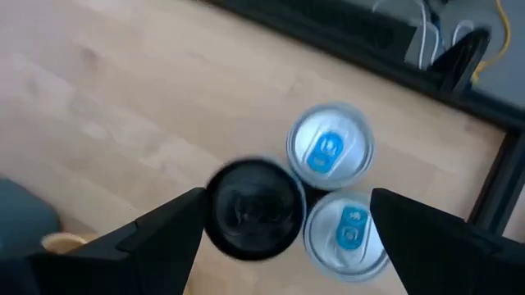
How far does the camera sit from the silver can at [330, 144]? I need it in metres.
0.156 m
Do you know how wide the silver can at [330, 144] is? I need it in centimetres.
5.1 cm
